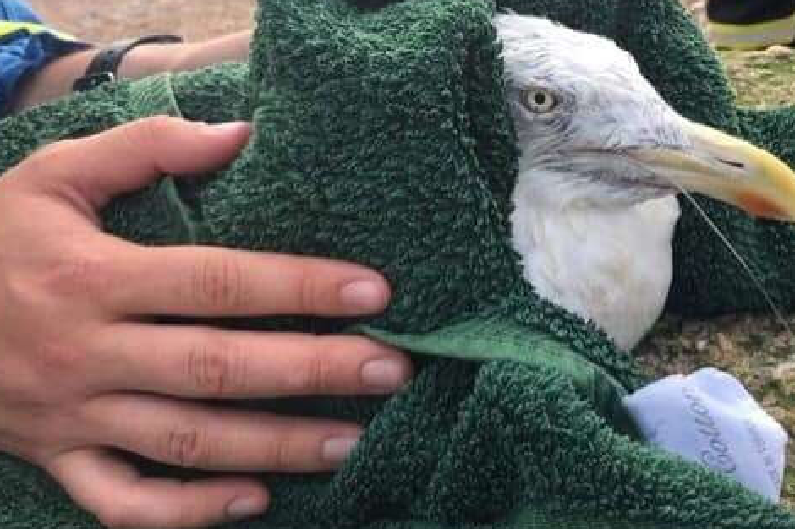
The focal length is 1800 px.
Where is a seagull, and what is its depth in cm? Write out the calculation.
Position in the image: (616, 174)
Edge pixels: (501, 12), (670, 283)
Size in pixels = √((670 - 501)² + (283 - 12)²) = 319 px
Real size ≈ 10.5 cm
Depth = focal length × real size / size in pixels = 1800 × 10.5 / 319 = 59.2 cm
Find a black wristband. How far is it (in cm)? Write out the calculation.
Position in the image: (112, 61)
Edge pixels: (73, 85), (176, 36)
Size in pixels = √((176 - 73)² + (85 - 36)²) = 114 px
Real size ≈ 5.0 cm
Depth = focal length × real size / size in pixels = 1800 × 5.0 / 114 = 78.9 cm
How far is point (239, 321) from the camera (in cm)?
57.6
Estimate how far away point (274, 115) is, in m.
0.563
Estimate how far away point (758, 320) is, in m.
0.656
